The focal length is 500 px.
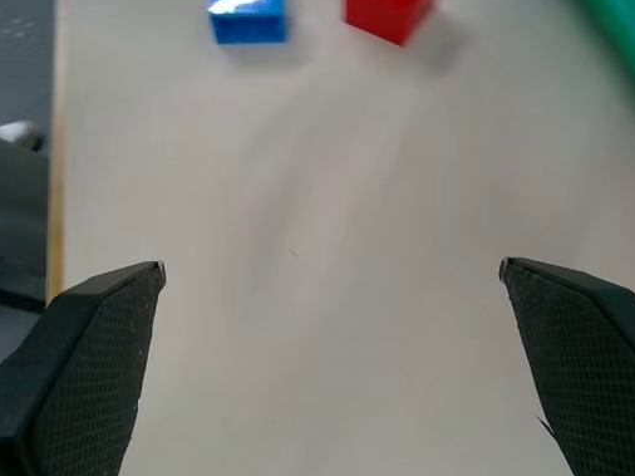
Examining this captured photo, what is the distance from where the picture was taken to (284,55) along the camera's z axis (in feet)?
0.73

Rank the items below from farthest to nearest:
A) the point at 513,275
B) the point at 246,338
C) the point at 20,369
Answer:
the point at 246,338 > the point at 513,275 > the point at 20,369

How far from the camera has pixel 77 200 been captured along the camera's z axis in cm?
18.8

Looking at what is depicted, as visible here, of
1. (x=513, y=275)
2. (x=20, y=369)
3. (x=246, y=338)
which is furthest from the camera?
(x=246, y=338)

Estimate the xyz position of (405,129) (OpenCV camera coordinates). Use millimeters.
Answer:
(36, -44, 200)

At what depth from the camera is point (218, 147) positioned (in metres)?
0.20

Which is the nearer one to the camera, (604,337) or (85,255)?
(604,337)

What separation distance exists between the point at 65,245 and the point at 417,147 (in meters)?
0.14

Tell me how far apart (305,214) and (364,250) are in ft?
0.09

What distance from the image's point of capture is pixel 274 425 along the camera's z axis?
150mm

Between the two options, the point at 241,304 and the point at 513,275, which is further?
the point at 241,304

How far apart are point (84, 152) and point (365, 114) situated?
0.12 m

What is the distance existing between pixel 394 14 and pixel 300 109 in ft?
0.17

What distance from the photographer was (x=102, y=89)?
21.1 cm

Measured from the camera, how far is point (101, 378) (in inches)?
2.79

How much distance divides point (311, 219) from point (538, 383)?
0.357ft

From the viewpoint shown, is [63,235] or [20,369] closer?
[20,369]

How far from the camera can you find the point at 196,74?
21.8cm

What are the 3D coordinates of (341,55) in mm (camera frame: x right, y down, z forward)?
(11, -81, 219)

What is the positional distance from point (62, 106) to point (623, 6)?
22.8 cm

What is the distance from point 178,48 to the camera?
0.733ft

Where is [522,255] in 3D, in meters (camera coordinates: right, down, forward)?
(0.070, 0.006, 0.170)

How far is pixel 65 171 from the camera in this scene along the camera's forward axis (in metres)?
0.19
